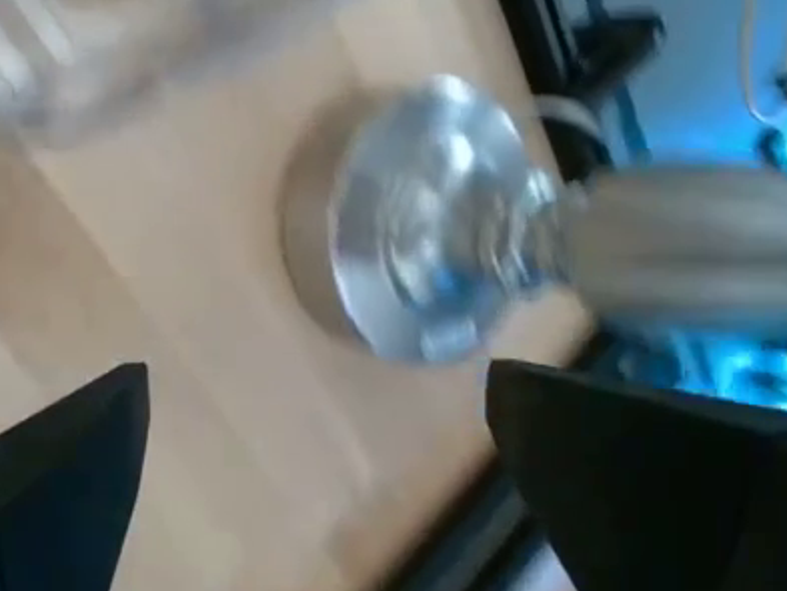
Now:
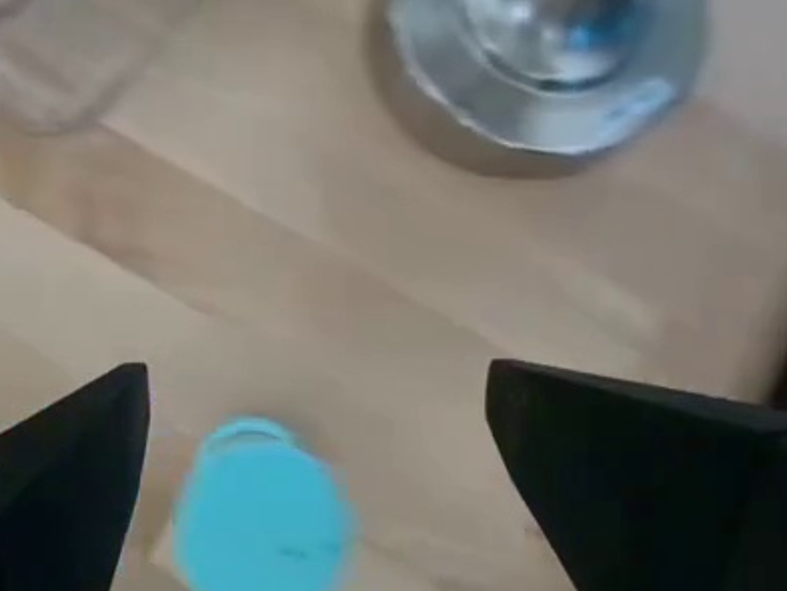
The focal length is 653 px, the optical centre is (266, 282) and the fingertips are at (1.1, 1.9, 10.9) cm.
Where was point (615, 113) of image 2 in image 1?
[438, 341]
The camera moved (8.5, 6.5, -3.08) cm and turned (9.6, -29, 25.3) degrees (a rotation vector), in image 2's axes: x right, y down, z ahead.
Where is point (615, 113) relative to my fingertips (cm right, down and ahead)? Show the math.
Same point in image 1: (438, 341)
Lens distortion: small
With the camera's turn undone = (438, 341) rotated by (-9.6, 29, -25.3) degrees = (933, 291)
Parallax in x = 933 − 615 = 318 px
Pixels from centre = 933 − 266 = 667 px
Depth = (focal length × move right − pixels from centre × move ahead) / parallax = (653 × 8.5 − 667 × (-3.08)) / 318 = (5550.5 − (-2054.36)) / 318 = 7604.86 / 318 = 23.9 cm
Right of the camera = (x − centre x) × depth / focal length = (615 − 266) × 23.9 / 653 = 12.8 cm
Down from the camera = (y − centre y) × depth / focal length = (113 − 282) × 23.9 / 653 = -6.2 cm
From the fingertips = (right, down, depth) − fingertips = (12.8, -6.2, 23.9) − (1.1, 1.9, 10.9) = (11.7, -8.1, 13.0) cm
Would the fingertips close on that exact spot? no
